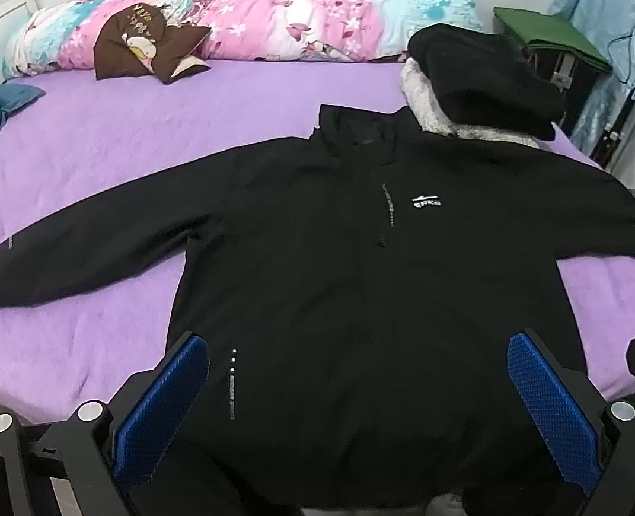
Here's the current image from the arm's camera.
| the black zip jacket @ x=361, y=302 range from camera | 48.6 cm |
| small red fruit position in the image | Small red fruit not visible |
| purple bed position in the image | x=136, y=148 |
